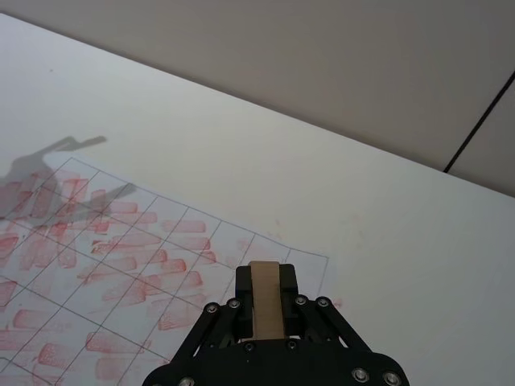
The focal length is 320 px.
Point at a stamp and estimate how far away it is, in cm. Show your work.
Pixel: (265, 300)
Endpoints: (253, 300), (280, 299)
Span in the image = sqrt((280 - 253)^2 + (300 - 299)^2) = 27 px
Actual span: about 1.3 cm
Distance = focal length * actual span / span in the image = 320 * 1.3 / 27 = 15.4 cm
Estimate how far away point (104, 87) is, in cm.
37.6
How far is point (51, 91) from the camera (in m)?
0.359
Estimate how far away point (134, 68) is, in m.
0.413
